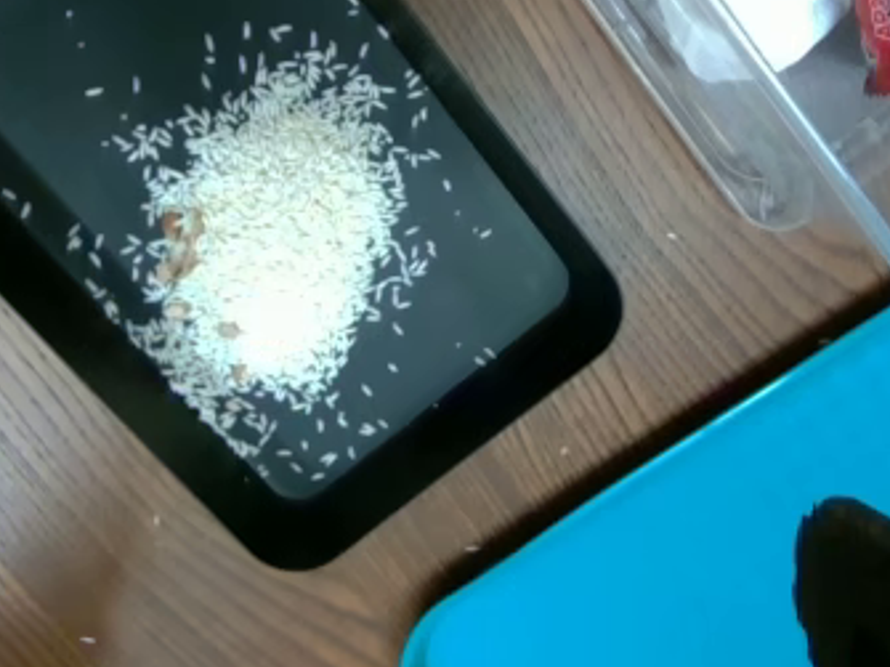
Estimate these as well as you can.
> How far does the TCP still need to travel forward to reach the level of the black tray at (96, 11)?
10.9 in
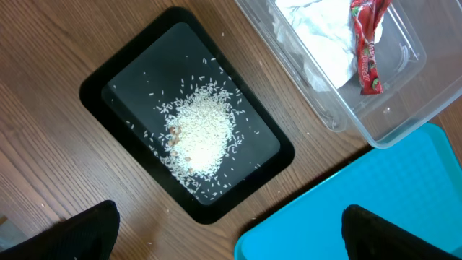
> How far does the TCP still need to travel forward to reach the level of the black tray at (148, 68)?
10.9 in
